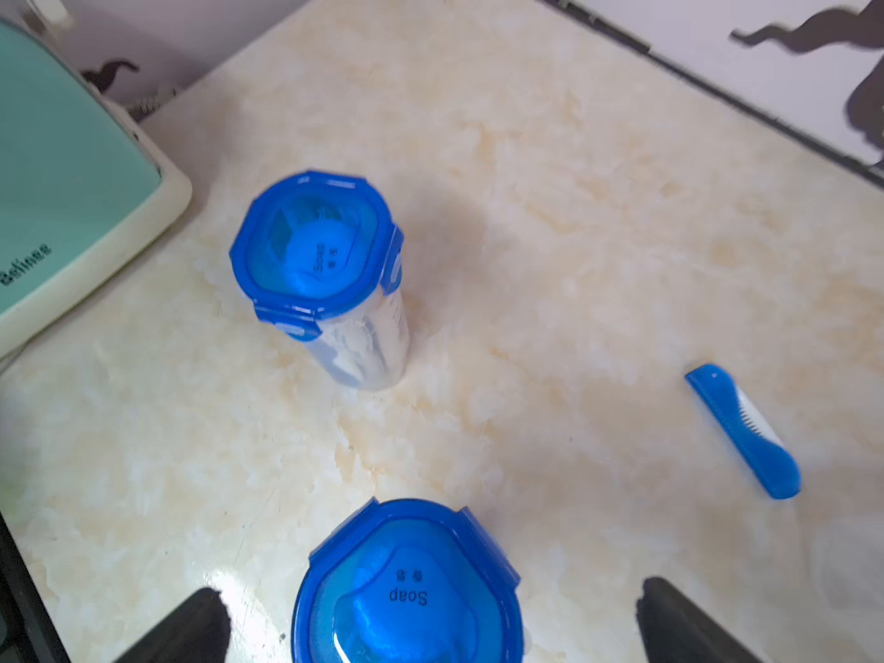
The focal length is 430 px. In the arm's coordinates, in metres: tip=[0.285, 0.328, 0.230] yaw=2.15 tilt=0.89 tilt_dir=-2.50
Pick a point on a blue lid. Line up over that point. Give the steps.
Blue lid: pixel (407, 627)
Spot straight below the gripper: (448, 594)
Offset right in the image ~ -0.015 m
Offset up in the image ~ -0.010 m
Image right, in the arm's axes = (cos(yaw), sin(yaw)) = (cos(2.15), sin(2.15)) = (-0.547, 0.837)
Image up, in the arm's axes = (-sin(yaw), cos(yaw)) = (-0.837, -0.547)
Move = offset right * image right + offset up * image up = -0.015 * (-0.547, 0.837) + (-0.010) * (-0.837, -0.547) = (0.017, -0.007) m
Goal = tip + move = (0.285, 0.328) + (0.017, -0.007) = (0.302, 0.321) m
Length of the move = sqrt(0.017**2 + (-0.007)**2) = 0.018 m
Lined up to begin with (within 0.02 m)? 0.018 < 0.02, so yes
